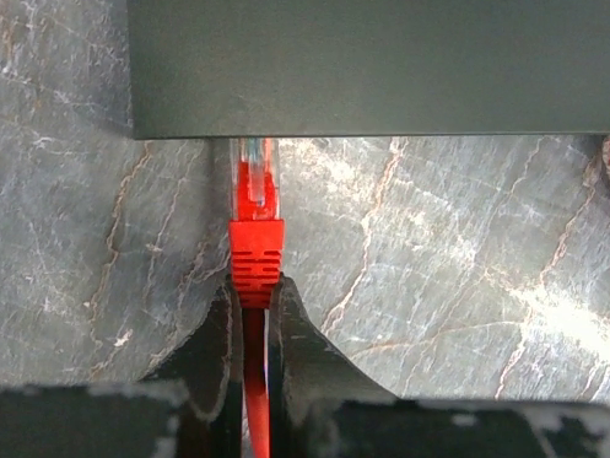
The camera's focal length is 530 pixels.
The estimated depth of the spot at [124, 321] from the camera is 5.7 inches.
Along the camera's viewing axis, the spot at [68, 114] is 5.2 inches out.
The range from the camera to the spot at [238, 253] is 5.1 inches.
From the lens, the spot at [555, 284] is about 7.3 inches away.
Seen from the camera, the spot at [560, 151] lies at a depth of 7.0 inches.
